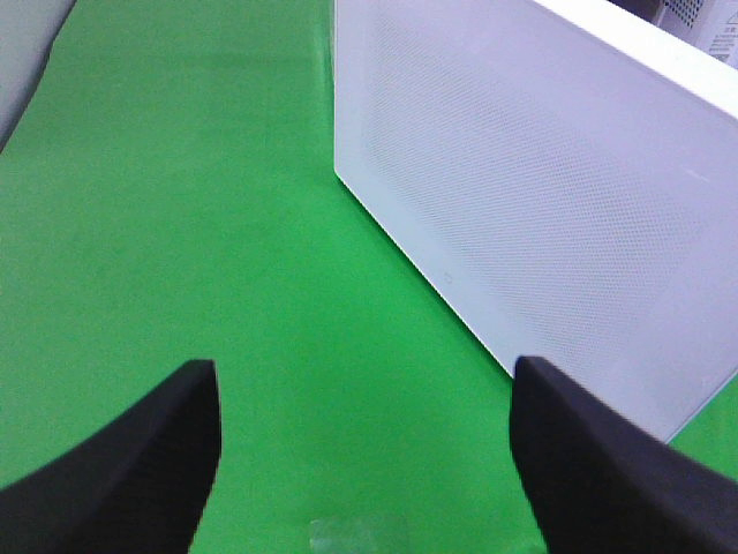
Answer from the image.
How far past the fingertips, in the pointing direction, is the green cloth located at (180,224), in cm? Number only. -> 38.4
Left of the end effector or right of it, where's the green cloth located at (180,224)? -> left
